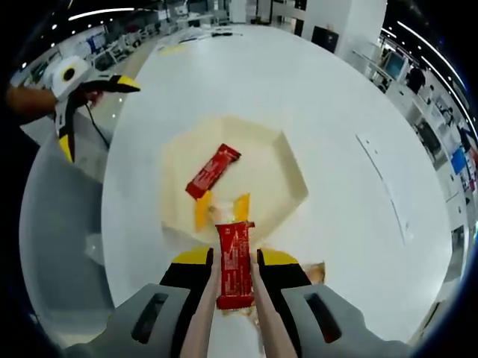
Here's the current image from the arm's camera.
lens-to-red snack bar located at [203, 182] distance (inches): 8.6
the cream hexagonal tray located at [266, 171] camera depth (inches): 9.5
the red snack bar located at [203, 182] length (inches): 3.8
